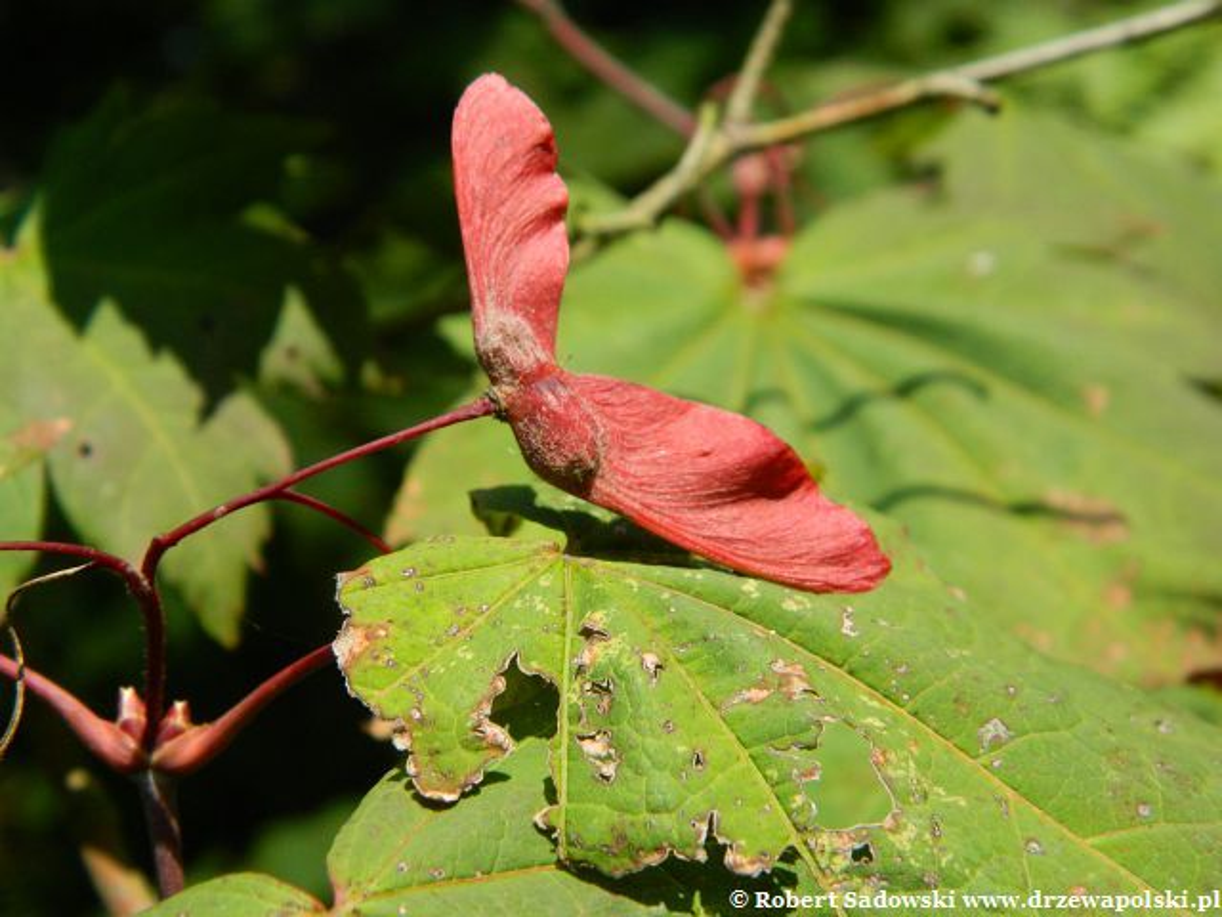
Which is the closer of the two, the spot at (442, 484) or the reddish stem seen at (233, 507)? Answer: The closer one is the reddish stem seen at (233, 507).
Work out how far the red maple seed wing seen at (722, 491) is from the camera's viewpoint. Answer: Depth: 13.7 cm.
Out of the spot at (873, 411) and the spot at (734, 490), which is closer in? Answer: The spot at (734, 490), it seems.
how far apart the reddish stem seen at (233, 507) and the red maple seed wing seen at (722, 491) Answer: Looks like 3.0 cm.
Given the maple seed seen at (621, 419) and the spot at (134, 213), return the one farther from the camera. Answer: The spot at (134, 213), by depth.
